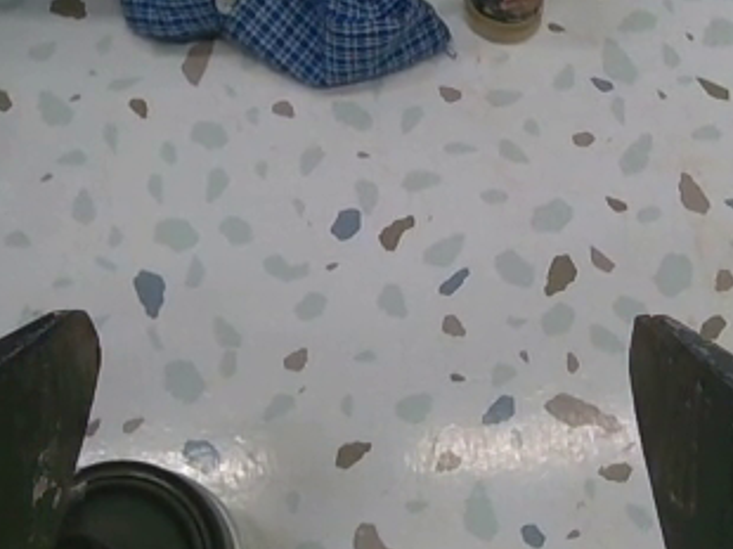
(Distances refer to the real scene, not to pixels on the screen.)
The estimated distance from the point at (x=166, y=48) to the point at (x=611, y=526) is 0.293 m.
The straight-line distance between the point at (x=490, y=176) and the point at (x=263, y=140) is 0.105 m.
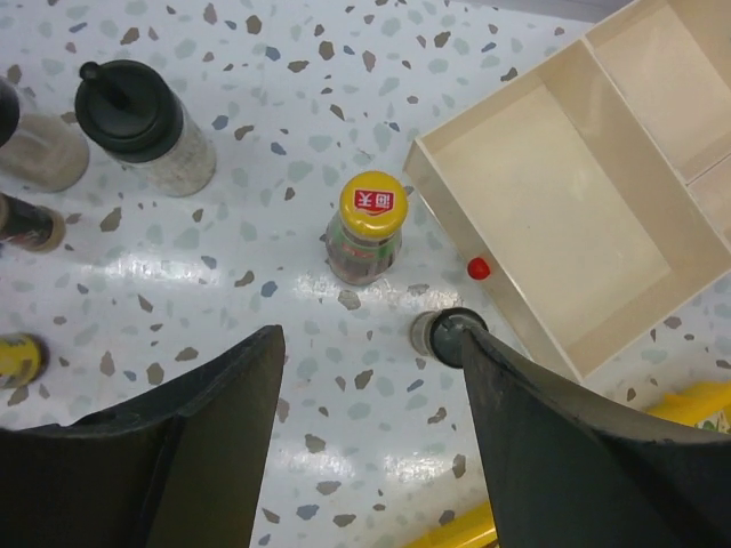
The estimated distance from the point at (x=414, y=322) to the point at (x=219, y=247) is 0.184 m.
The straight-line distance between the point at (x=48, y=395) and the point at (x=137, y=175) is 0.201 m.
